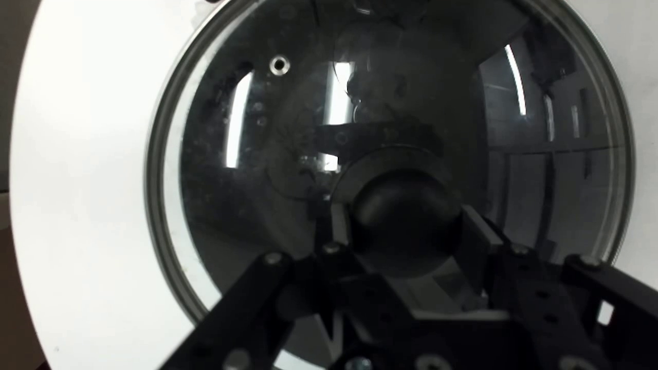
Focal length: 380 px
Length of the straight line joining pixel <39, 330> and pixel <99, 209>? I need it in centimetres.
16.1 cm.

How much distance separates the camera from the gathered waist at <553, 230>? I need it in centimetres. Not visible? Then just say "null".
null

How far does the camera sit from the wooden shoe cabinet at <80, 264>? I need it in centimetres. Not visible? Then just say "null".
null

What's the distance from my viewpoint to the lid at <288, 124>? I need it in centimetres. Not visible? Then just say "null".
19.9 cm.

